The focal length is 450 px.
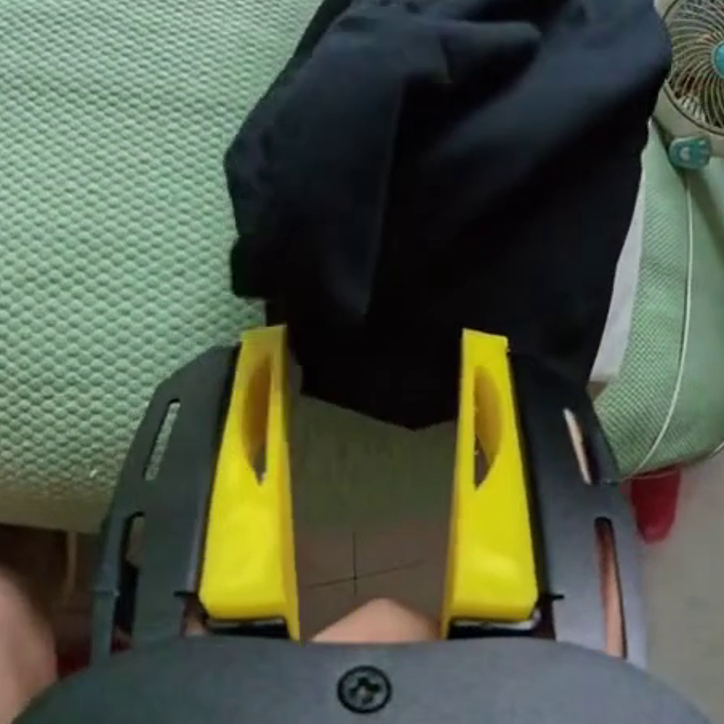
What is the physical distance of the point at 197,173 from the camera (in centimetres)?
23.2

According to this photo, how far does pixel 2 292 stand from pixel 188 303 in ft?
0.322

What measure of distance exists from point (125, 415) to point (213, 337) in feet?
0.201

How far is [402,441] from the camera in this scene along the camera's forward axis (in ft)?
0.929

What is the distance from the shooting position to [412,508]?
0.326 meters

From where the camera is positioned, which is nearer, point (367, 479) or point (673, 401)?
point (367, 479)

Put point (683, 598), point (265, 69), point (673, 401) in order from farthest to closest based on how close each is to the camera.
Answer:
point (683, 598), point (673, 401), point (265, 69)

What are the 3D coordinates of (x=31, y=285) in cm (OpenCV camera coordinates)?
(-16.6, -3.7, 18.8)

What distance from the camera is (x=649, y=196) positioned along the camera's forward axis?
455mm

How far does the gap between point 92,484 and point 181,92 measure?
0.228m

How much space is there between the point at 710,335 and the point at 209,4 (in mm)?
692

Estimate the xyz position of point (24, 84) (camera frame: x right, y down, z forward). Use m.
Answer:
(-0.196, -0.156, 0.184)

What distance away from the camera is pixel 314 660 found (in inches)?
1.93

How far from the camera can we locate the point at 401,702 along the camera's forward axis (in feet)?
0.147

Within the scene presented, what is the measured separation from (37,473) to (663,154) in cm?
74.5

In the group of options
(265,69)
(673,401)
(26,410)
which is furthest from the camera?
(673,401)

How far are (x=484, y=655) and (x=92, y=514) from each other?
0.818ft

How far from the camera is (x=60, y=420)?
0.195m

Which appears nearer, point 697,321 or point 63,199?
point 63,199

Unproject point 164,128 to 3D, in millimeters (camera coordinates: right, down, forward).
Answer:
(-115, -132, 223)

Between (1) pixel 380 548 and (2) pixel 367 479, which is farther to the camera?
(1) pixel 380 548

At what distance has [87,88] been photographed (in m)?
0.203

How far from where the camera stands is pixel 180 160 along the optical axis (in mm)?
227
